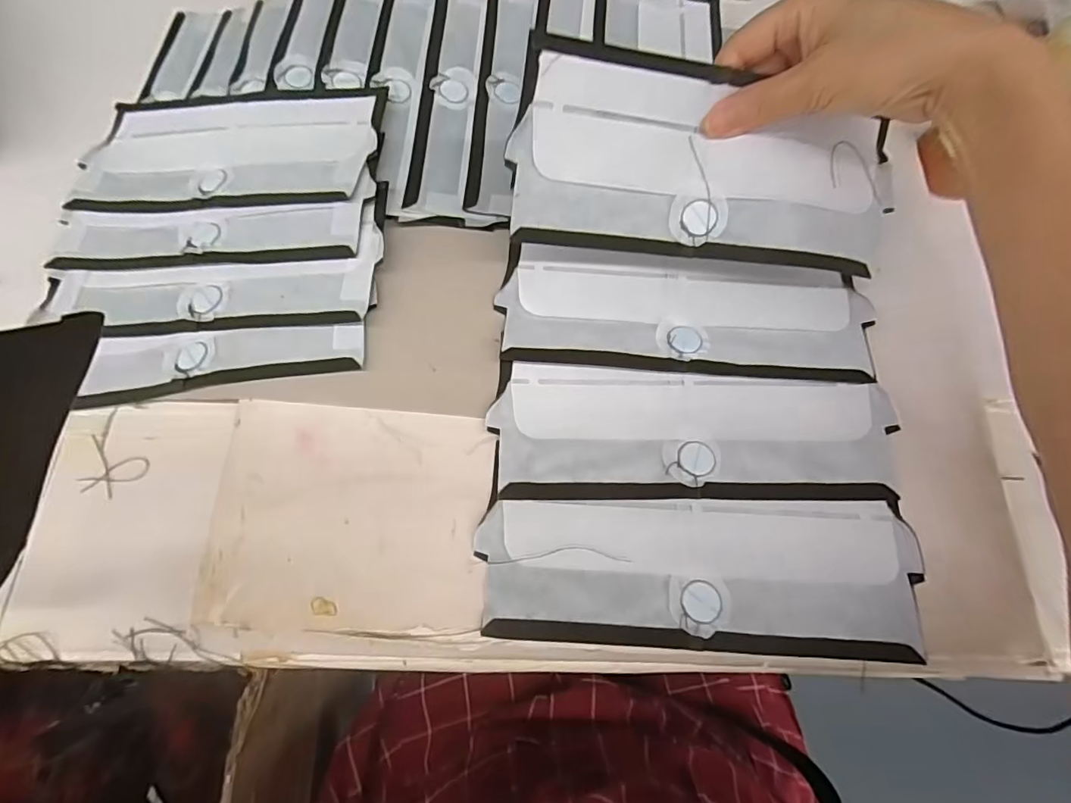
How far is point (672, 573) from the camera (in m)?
0.284
